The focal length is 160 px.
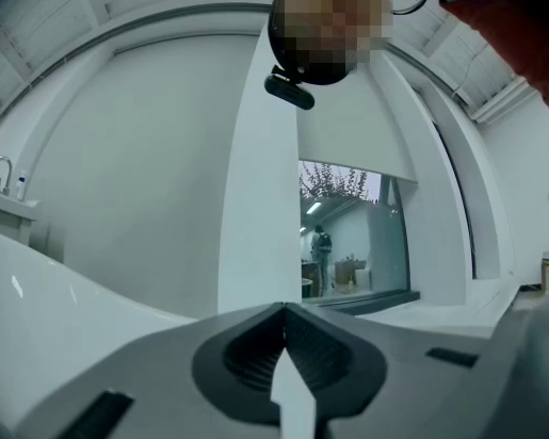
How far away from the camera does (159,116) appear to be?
66.8 centimetres

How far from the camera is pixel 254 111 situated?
0.53 m

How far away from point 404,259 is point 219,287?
1106 millimetres

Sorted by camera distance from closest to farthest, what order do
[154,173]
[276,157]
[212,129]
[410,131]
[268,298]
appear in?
[268,298] < [276,157] < [154,173] < [212,129] < [410,131]

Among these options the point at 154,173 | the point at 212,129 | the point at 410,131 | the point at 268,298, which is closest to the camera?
the point at 268,298

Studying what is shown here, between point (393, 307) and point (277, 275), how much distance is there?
2.524 ft

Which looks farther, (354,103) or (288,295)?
(354,103)

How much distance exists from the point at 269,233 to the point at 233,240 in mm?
92

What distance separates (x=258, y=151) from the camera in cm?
48.2

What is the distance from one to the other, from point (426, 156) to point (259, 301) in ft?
3.90

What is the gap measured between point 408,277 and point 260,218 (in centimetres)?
105.1

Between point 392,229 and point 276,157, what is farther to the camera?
point 392,229

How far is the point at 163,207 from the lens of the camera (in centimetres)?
57.2

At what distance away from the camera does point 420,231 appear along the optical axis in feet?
2.50

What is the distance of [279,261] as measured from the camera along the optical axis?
406 millimetres

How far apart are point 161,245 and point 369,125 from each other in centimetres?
126.3

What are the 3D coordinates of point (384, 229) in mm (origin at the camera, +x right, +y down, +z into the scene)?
(774, 68, 988)

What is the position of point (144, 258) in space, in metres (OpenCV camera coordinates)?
(-0.494, 0.142, 0.515)

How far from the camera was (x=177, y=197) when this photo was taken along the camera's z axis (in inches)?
23.16

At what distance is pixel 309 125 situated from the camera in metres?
0.75

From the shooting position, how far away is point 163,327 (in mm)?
284

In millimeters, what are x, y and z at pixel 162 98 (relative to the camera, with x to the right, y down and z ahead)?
(-644, -686, 699)

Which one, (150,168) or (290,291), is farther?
(150,168)
